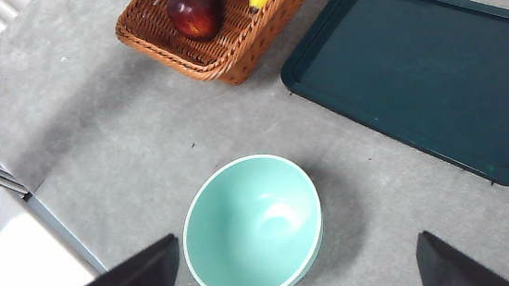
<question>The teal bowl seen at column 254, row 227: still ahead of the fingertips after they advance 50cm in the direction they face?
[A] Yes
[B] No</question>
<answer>[B]</answer>
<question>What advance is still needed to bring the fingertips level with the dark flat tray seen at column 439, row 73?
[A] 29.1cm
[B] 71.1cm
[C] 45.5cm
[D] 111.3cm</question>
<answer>[A]</answer>
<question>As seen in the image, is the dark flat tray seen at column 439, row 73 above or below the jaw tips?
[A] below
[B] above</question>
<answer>[B]</answer>
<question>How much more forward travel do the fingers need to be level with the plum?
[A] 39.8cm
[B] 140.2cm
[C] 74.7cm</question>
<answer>[A]</answer>
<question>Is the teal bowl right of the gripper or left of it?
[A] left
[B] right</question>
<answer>[A]</answer>
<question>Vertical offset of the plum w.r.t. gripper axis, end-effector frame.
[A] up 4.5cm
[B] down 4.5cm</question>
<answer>[A]</answer>
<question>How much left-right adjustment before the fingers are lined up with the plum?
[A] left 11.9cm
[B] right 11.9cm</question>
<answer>[A]</answer>
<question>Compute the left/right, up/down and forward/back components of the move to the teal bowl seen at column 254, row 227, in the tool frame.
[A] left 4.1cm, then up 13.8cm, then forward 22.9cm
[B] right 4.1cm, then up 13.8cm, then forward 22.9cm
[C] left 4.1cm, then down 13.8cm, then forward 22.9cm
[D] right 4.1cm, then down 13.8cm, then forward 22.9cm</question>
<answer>[C]</answer>
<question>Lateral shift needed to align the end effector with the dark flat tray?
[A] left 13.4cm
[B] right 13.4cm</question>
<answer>[B]</answer>
